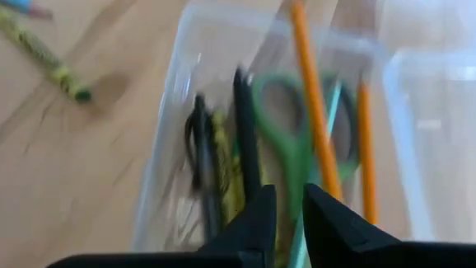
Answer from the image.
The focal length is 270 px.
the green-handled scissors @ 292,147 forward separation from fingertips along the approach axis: 5.0cm
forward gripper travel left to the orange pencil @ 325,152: 4.7cm
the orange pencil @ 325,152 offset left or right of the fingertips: 2.6cm right
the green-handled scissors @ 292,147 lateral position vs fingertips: 0.7cm right
